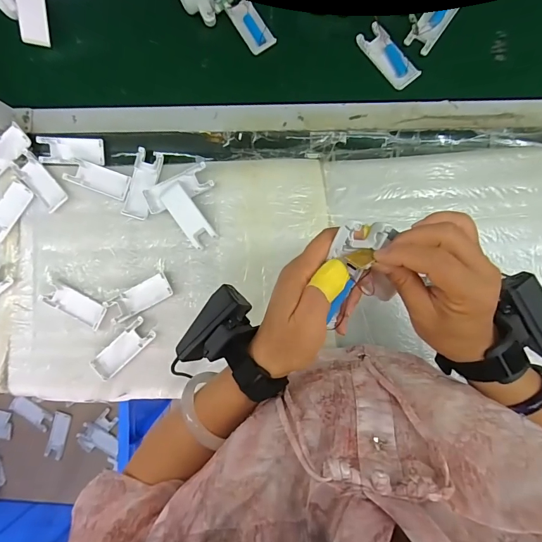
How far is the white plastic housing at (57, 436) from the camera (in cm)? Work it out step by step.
Edge pixels: (66, 413), (54, 459)
True span ~ 10.9 cm
Span in pixels = sqrt((66 - 54)**2 + (459 - 413)**2) = 48 px
Focal length ~ 370 px
Depth = focal length * true span / span in pixels = 370 * 10.9 / 48 = 84.0 cm
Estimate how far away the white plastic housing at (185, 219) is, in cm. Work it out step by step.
Edge pixels: (163, 193), (202, 246)
True span ~ 9.9 cm
Span in pixels = sqrt((202 - 163)**2 + (246 - 193)**2) = 66 px
Depth = focal length * true span / span in pixels = 370 * 9.9 / 66 = 55.5 cm
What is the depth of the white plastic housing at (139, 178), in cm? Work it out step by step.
Edge pixels: (155, 153), (138, 219)
True span ~ 10.5 cm
Span in pixels = sqrt((155 - 138)**2 + (219 - 153)**2) = 68 px
Depth = focal length * true span / span in pixels = 370 * 10.5 / 68 = 57.1 cm
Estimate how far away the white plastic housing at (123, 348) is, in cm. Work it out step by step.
Edge pixels: (102, 378), (153, 330)
True span ~ 10.7 cm
Span in pixels = sqrt((153 - 102)**2 + (378 - 330)**2) = 70 px
Depth = focal length * true span / span in pixels = 370 * 10.7 / 70 = 56.6 cm
